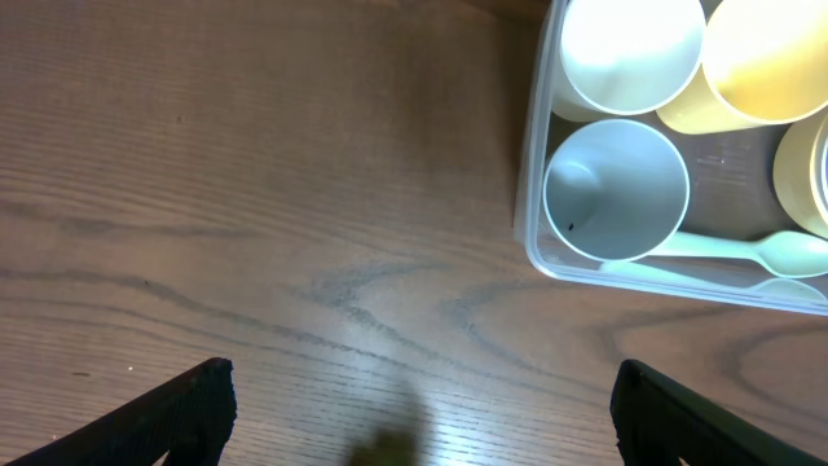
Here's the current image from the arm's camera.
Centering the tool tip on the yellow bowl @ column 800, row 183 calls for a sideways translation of 25 centimeters to the right.
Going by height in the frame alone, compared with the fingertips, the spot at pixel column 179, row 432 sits lower.
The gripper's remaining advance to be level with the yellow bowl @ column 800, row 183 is 18 centimeters.
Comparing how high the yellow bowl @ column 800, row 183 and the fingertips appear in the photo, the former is higher.
